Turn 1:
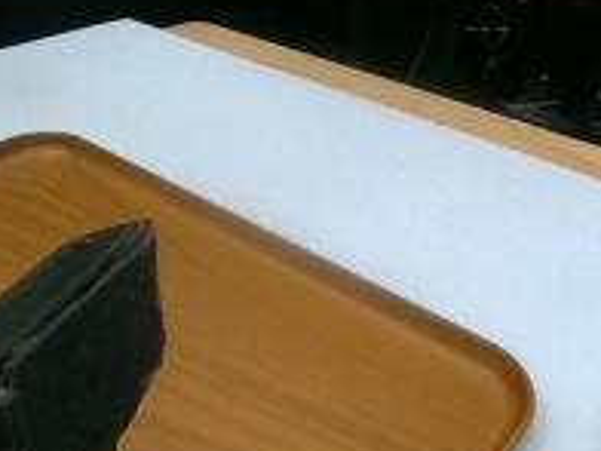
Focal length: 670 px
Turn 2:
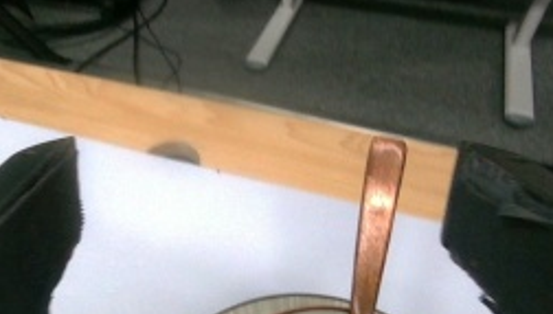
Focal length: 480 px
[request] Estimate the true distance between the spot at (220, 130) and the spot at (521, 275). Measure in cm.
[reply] It's about 36.3 centimetres.
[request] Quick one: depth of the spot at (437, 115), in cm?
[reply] 143.1 centimetres or so.
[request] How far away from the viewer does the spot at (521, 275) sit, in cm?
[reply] 8.1 centimetres or so.
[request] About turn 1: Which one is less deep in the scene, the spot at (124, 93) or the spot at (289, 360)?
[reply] Should be the spot at (289, 360).
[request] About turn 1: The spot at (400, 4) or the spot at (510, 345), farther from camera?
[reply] It's the spot at (400, 4).
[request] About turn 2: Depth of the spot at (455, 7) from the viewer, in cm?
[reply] 186.0 centimetres or so.
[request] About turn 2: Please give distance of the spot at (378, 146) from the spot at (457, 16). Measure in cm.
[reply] approx 176.8 centimetres
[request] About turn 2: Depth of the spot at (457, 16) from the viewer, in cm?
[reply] 181.1 centimetres or so.
